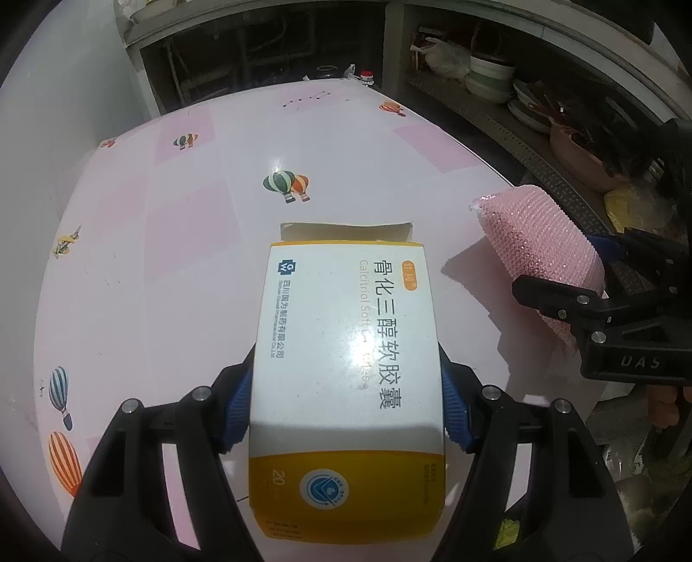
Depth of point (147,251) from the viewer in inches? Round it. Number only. 7
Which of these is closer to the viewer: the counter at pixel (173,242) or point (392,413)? point (392,413)
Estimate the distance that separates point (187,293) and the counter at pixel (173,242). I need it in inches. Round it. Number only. 2
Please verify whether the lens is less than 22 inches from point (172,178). yes
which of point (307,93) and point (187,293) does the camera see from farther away point (307,93)
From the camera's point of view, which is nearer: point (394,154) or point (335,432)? point (335,432)
